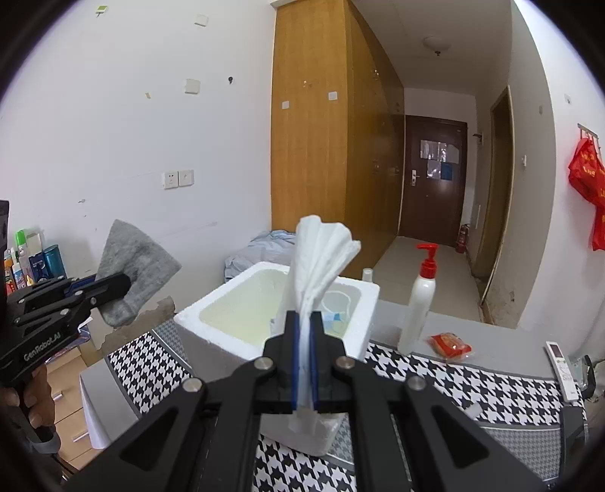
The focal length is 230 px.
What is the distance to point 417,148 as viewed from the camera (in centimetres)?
304.7

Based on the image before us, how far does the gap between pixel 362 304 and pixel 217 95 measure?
1.400 m

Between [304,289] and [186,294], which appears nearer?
[304,289]

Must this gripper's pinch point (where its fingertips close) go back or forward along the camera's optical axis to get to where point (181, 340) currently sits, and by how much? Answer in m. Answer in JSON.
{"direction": "forward", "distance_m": 0.080}

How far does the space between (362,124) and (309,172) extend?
558mm

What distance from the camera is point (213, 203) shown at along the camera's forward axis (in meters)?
1.265

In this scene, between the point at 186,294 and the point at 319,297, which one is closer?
the point at 319,297

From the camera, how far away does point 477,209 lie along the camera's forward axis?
2476mm

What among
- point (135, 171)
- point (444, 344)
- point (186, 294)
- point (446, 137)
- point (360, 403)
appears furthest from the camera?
point (446, 137)

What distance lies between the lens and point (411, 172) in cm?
323.4

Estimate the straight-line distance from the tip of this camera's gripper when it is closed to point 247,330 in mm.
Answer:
200

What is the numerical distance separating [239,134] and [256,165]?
26.0 cm

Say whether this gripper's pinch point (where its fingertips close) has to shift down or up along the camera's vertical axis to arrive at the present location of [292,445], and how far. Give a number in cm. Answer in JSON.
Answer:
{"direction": "down", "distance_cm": 18.4}

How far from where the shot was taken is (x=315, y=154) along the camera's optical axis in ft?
4.600

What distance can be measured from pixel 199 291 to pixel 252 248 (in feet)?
1.489

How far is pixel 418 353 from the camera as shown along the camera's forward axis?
36.4 cm

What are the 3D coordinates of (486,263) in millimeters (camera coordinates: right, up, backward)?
(2146, -64, -2081)

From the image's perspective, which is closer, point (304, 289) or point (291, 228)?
point (304, 289)

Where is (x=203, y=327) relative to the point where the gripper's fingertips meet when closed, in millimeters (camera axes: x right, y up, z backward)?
(-95, -29, -68)

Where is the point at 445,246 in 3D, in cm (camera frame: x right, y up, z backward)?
(231.6, 18.2, -327.0)

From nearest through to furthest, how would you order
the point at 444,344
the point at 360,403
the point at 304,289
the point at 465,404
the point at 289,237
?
1. the point at 360,403
2. the point at 304,289
3. the point at 465,404
4. the point at 444,344
5. the point at 289,237

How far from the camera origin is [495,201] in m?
1.844

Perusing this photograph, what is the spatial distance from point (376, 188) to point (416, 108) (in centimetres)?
222.1

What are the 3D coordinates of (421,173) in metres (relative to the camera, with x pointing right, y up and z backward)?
(1.873, 1.332, -3.156)

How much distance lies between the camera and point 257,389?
6.9 centimetres

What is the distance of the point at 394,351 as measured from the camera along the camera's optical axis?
0.377 m

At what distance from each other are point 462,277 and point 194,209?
2.757 metres
